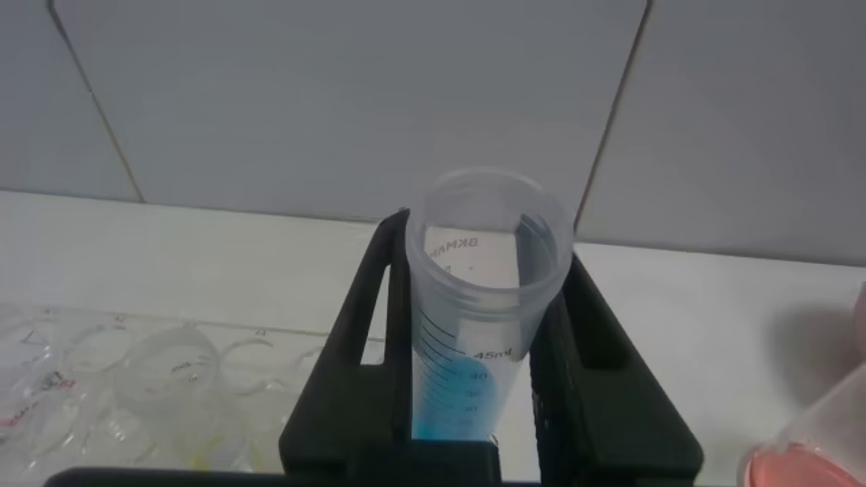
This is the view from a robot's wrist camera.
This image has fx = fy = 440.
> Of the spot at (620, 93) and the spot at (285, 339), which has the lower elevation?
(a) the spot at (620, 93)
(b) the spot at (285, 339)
b
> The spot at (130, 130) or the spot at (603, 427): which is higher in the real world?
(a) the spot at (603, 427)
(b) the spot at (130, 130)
a
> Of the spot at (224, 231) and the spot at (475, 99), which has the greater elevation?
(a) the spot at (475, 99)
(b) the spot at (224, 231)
a
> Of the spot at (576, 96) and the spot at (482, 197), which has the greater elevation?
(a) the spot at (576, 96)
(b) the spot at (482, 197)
b
